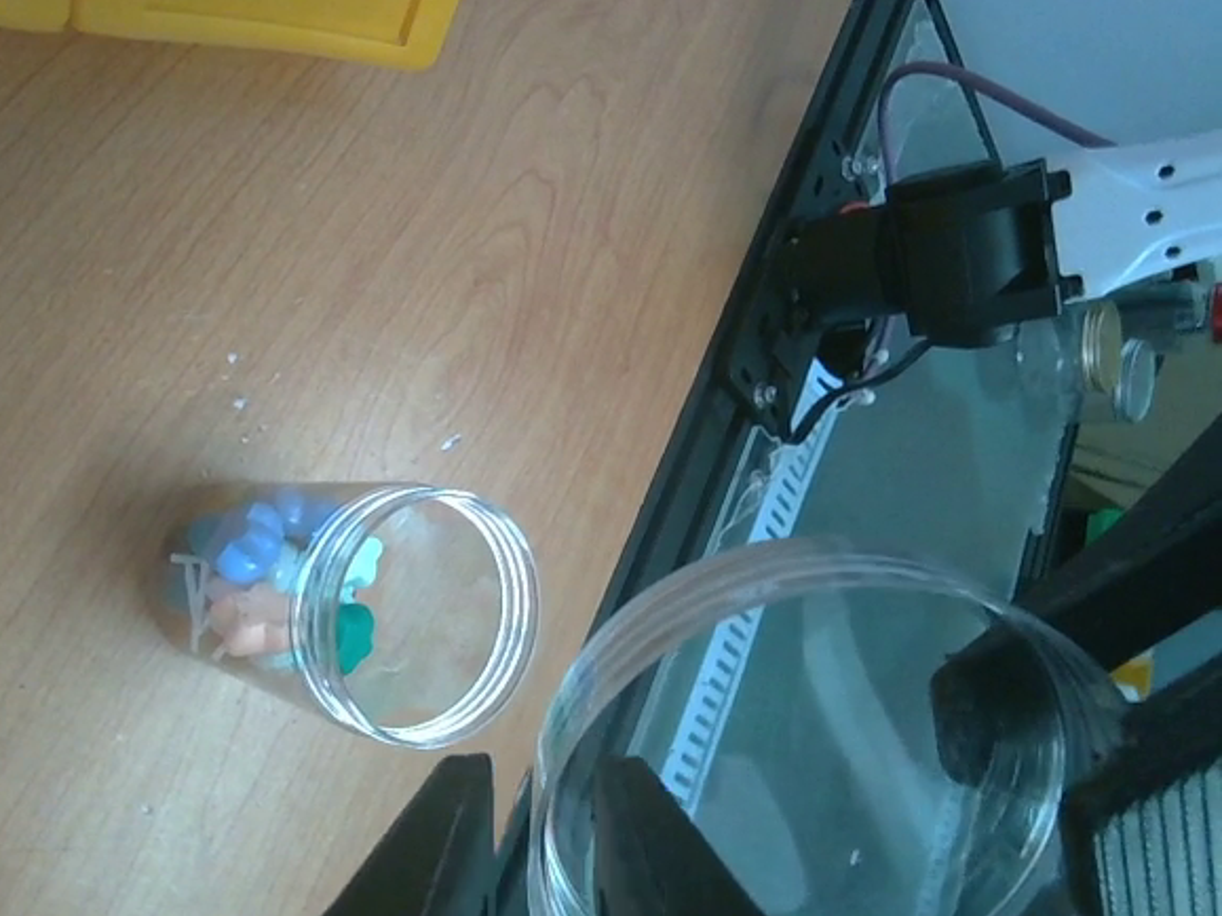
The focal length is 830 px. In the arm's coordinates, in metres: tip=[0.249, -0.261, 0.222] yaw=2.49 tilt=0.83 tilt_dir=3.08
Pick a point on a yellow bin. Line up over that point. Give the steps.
Yellow bin: pixel (380, 30)
Spot straight below the gripper: (88, 617)
Gap right in the image: about 0.081 m
Gap up in the image: about 0.194 m
Image right, in the arm's axes = (cos(yaw), sin(yaw)) = (cos(2.49), sin(2.49)) = (-0.795, 0.606)
Image up, in the arm's axes = (-sin(yaw), cos(yaw)) = (-0.606, -0.795)
Move = gap right * image right + gap up * image up = 0.081 * (-0.795, 0.606) + 0.194 * (-0.606, -0.795) = (-0.182, -0.105) m
Target = tip + move = (0.249, -0.261) + (-0.182, -0.105) = (0.067, -0.366) m
Length of the move = sqrt((-0.182)^2 + (-0.105)^2) = 0.210 m
Lined up before the move (within 0.02 m)? 0.210 >= 0.02, so no
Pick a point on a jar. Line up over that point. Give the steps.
Jar: pixel (412, 640)
Spot straight below the gripper: (88, 617)
Gap right in the image: about 0.118 m
Gap up in the image: about -0.021 m
Image right, in the arm's axes = (cos(yaw), sin(yaw)) = (cos(2.49), sin(2.49)) = (-0.795, 0.606)
Image up, in the arm's axes = (-sin(yaw), cos(yaw)) = (-0.606, -0.795)
Move = gap right * image right + gap up * image up = 0.118 * (-0.795, 0.606) + (-0.021) * (-0.606, -0.795) = (-0.081, 0.088) m
Target = tip + move = (0.249, -0.261) + (-0.081, 0.088) = (0.168, -0.173) m
Length of the move = sqrt((-0.081)^2 + 0.088^2) = 0.120 m
Lined up before the move (within 0.02 m)? 0.120 >= 0.02, so no
